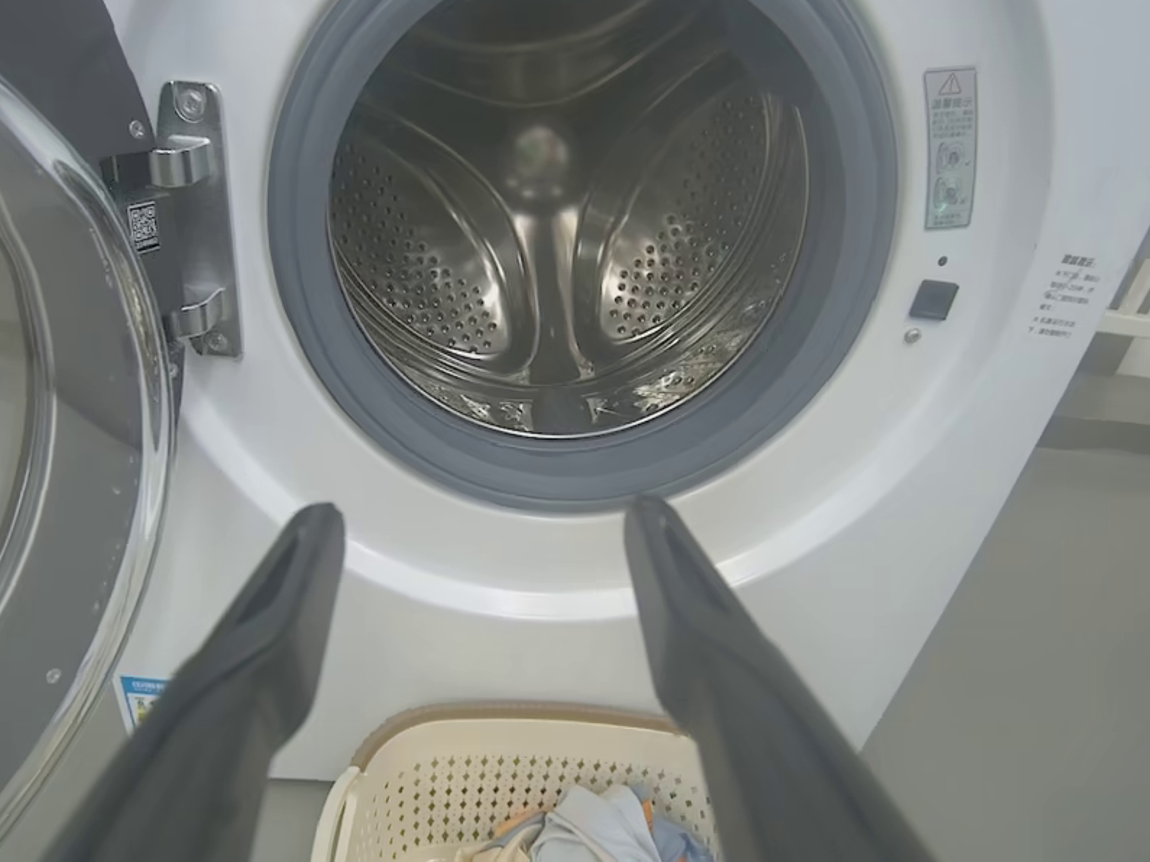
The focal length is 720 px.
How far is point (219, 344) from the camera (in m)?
0.38
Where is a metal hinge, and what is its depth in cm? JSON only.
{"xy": [172, 201], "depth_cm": 32.0}
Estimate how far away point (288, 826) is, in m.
0.54
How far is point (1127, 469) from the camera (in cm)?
117.0
